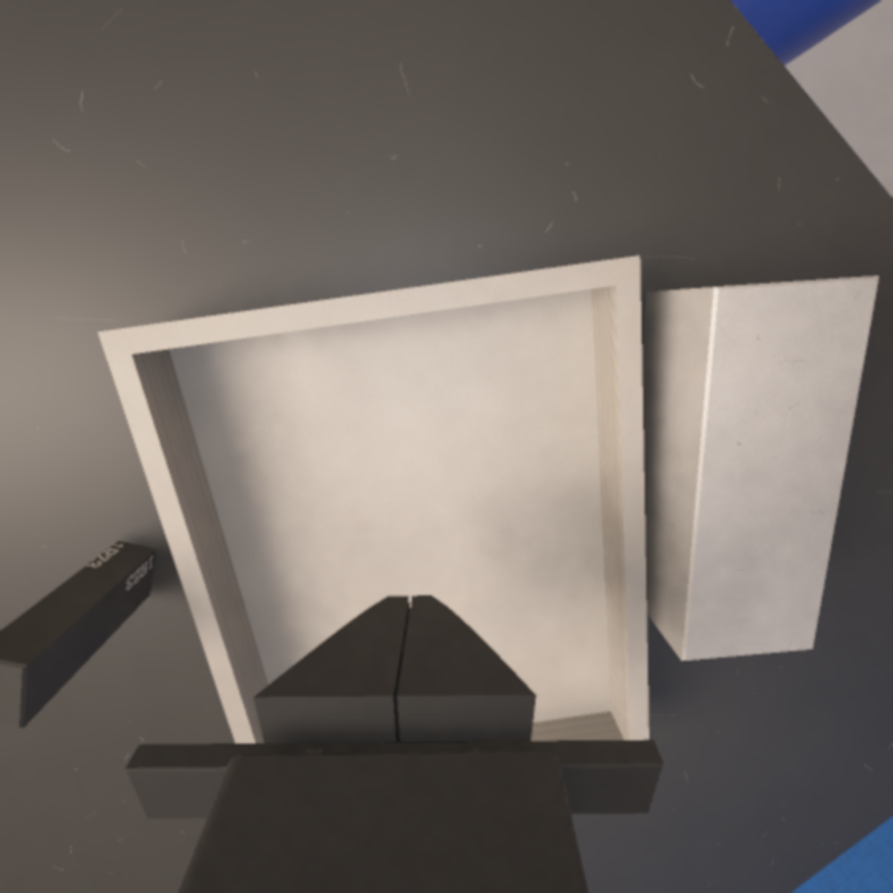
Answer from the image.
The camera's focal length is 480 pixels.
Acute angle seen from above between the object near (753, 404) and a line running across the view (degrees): 86°
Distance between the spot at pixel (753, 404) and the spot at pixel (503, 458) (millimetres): 85 millimeters
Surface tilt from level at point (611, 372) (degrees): 89°
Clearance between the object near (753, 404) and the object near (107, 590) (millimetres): 203 millimeters
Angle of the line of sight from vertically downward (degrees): 16°
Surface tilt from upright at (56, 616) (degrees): 0°
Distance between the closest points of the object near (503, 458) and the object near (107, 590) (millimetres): 25 millimeters
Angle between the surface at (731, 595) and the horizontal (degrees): 0°
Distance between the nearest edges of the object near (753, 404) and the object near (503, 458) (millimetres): 7 millimeters
